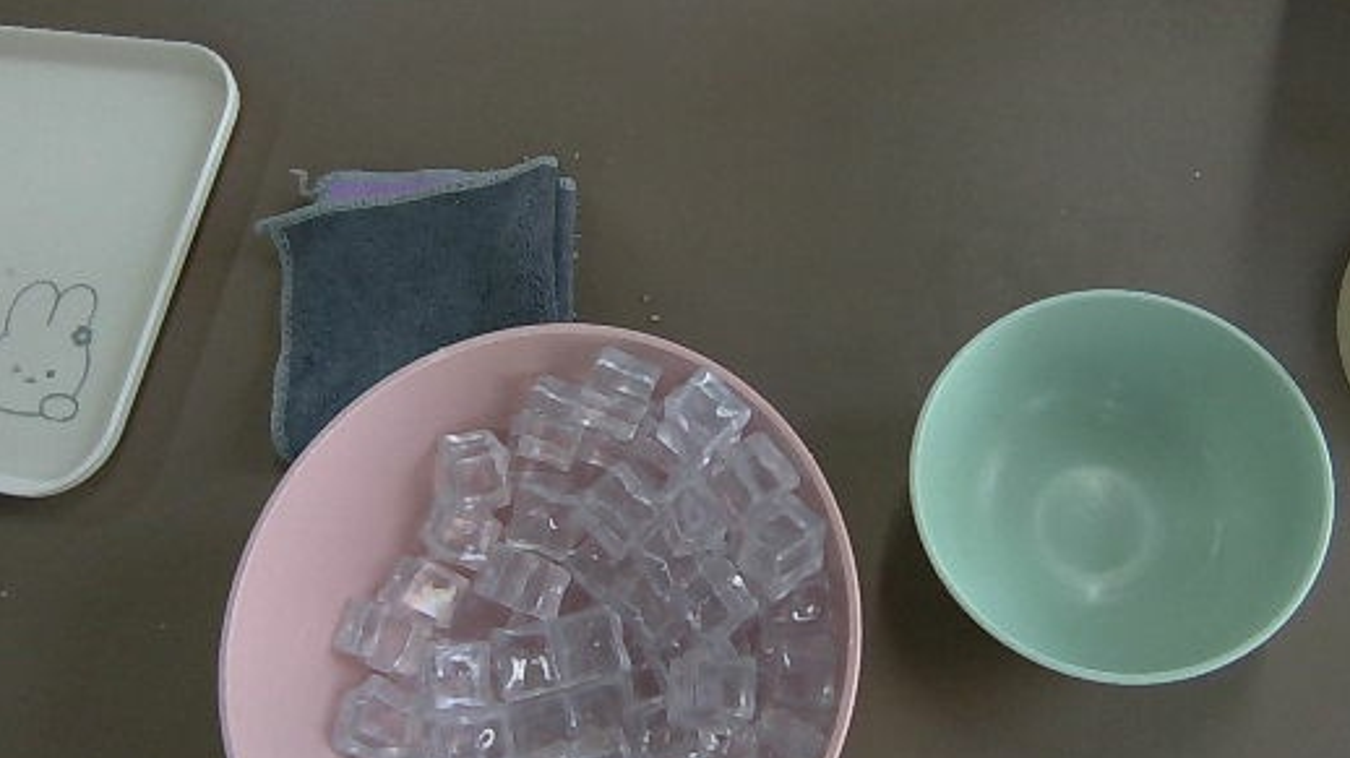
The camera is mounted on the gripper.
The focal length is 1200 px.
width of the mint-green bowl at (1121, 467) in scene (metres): 0.134
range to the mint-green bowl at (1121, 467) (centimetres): 44.0
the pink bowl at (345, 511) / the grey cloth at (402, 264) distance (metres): 0.140
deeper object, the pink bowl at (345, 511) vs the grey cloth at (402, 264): grey cloth
